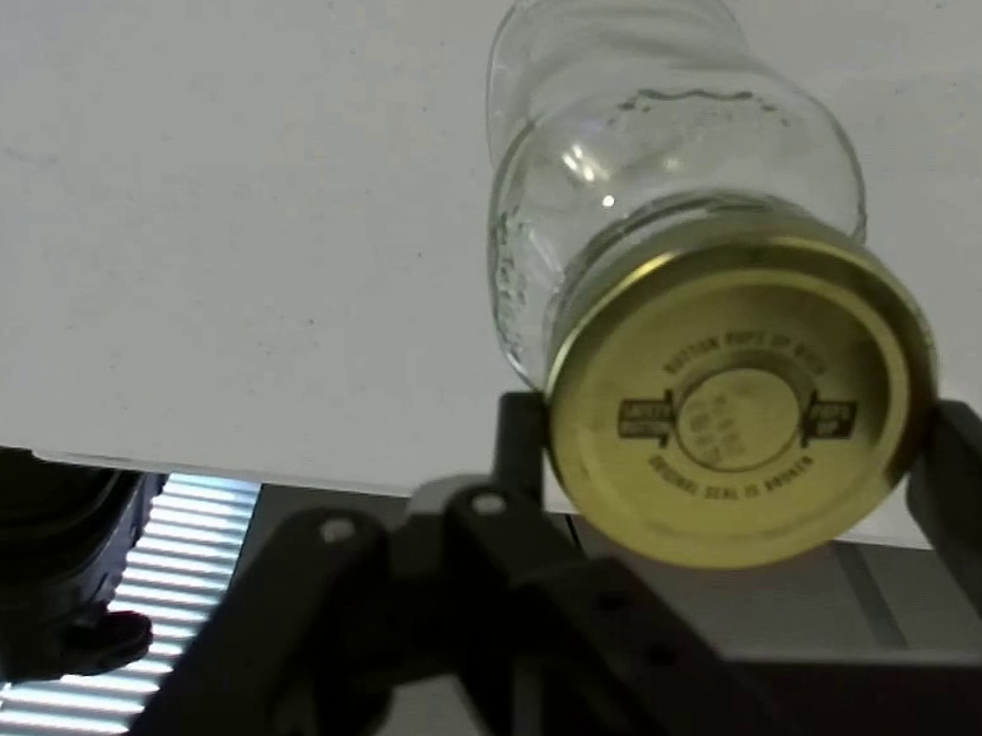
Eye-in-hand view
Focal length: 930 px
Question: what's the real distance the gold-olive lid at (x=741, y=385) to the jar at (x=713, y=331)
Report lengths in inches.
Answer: 0.4 in

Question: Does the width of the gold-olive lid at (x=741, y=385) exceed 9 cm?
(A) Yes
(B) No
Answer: (B)

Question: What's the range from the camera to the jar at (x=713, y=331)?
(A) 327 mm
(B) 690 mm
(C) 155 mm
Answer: (C)

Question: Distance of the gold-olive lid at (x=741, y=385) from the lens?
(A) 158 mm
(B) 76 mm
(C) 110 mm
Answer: (A)

